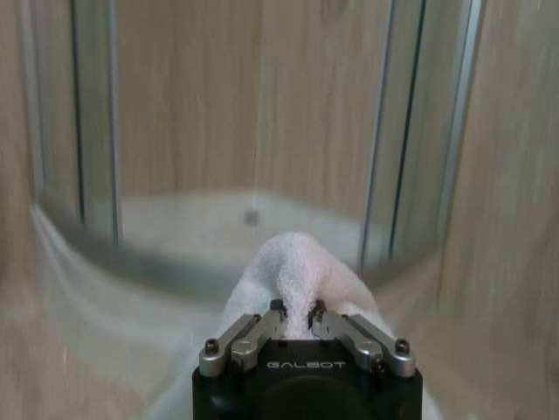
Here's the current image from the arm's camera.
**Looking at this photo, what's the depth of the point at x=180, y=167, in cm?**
It's roughly 110.3 cm from the lens.

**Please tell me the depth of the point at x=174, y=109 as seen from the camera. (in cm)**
It's 105.3 cm away.

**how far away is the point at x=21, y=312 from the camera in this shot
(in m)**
Depth: 0.658 m.

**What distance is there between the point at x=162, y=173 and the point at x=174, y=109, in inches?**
My estimate is 7.2 in.

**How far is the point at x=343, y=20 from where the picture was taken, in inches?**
That's 42.0 in.

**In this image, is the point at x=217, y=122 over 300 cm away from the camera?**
no

